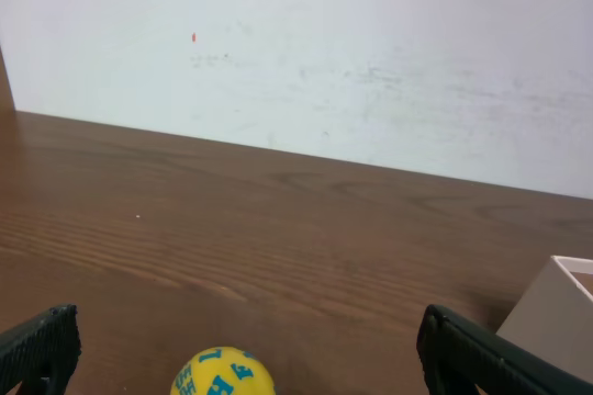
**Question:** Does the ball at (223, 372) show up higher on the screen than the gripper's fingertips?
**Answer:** No.

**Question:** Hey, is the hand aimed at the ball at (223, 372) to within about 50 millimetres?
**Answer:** no

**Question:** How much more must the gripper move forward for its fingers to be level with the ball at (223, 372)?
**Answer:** Approx. 6.1 centimetres.

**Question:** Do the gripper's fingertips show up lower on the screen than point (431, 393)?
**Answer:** No.

